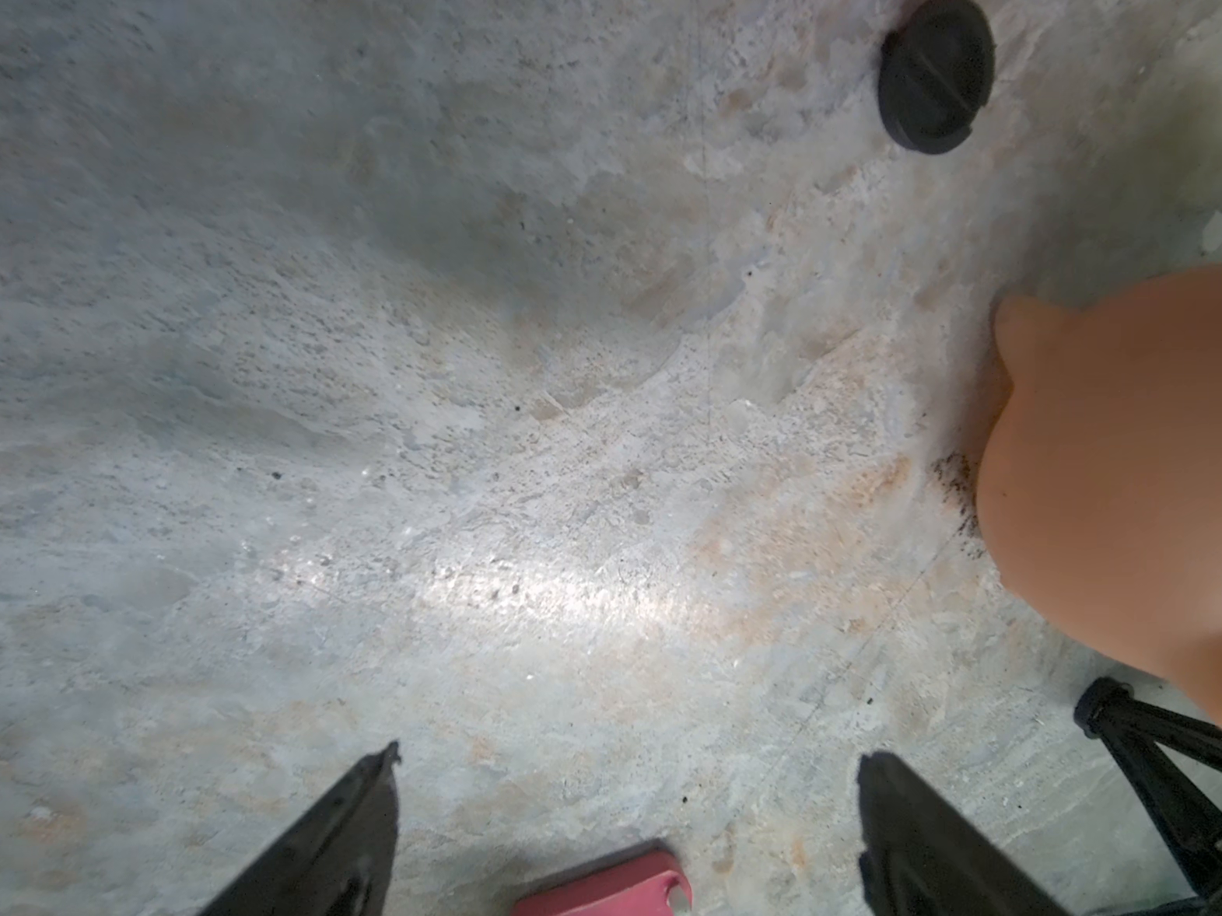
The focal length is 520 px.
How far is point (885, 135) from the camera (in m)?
0.15
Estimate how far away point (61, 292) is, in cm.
11.2
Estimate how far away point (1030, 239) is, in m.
0.18
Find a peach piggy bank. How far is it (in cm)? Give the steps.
Location: (1183, 468)
Edges: (1179, 272), (1179, 687)
Size in the image = 687 - 272 = 415 px
True size ~ 10.7 cm
Depth = focal length * true size / size in the image = 520 * 10.7 / 415 = 13.4 cm
